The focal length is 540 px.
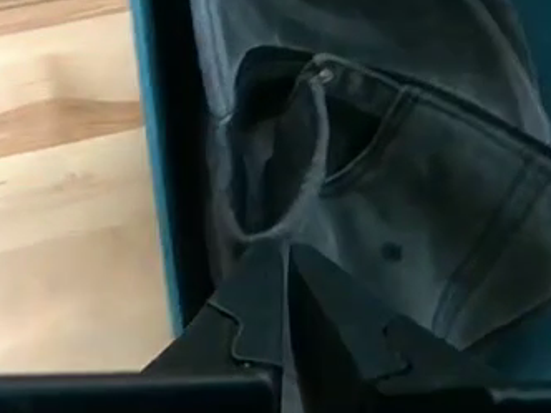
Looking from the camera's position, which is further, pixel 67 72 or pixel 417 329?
pixel 67 72

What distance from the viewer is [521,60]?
25.2cm

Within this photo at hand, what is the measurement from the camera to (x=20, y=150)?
0.807 ft

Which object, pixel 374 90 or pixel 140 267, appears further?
pixel 140 267

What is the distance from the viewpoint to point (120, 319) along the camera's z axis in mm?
258

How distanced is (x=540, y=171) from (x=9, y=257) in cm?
23.7

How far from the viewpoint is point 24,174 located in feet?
0.808

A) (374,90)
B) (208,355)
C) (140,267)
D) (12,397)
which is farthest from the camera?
(140,267)

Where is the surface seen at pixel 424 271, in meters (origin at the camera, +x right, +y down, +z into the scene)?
(0.067, 0.029, 0.250)

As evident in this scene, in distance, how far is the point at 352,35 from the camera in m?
0.253

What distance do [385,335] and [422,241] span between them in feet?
0.609

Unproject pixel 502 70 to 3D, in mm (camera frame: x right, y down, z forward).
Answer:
(105, -64, 251)

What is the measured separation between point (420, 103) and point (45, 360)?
0.207 meters

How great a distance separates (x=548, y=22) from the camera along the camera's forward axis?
245 mm

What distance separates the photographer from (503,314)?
24.9cm

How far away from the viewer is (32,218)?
0.813 ft

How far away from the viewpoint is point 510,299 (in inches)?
9.70

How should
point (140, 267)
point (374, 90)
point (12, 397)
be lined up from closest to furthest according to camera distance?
1. point (12, 397)
2. point (374, 90)
3. point (140, 267)

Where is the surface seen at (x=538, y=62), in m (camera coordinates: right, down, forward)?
(0.122, -0.067, 0.251)

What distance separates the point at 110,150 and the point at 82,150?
1.3 centimetres

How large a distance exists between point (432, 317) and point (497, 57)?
12.5 centimetres

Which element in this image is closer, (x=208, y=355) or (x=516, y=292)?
(x=208, y=355)

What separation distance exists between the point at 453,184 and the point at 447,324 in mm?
65
